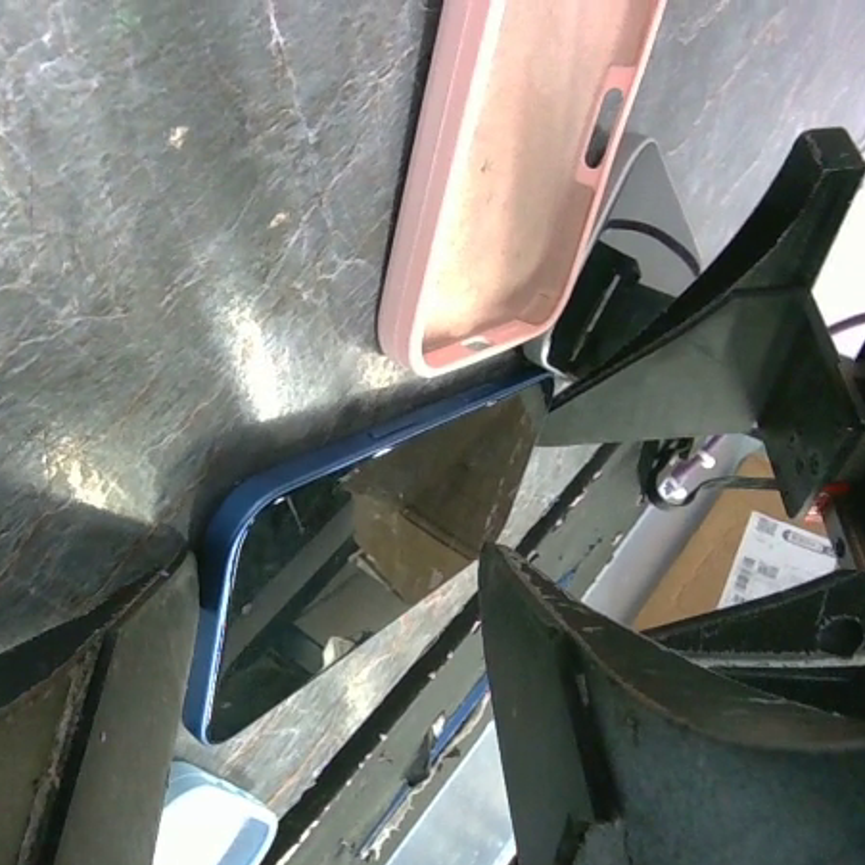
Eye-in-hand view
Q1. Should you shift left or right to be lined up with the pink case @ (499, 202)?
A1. right

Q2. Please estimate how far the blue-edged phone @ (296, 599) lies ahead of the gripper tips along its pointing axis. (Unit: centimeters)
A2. 0.8

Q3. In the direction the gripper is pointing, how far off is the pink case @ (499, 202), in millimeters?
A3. 80

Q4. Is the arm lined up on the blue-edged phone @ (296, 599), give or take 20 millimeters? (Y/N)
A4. N

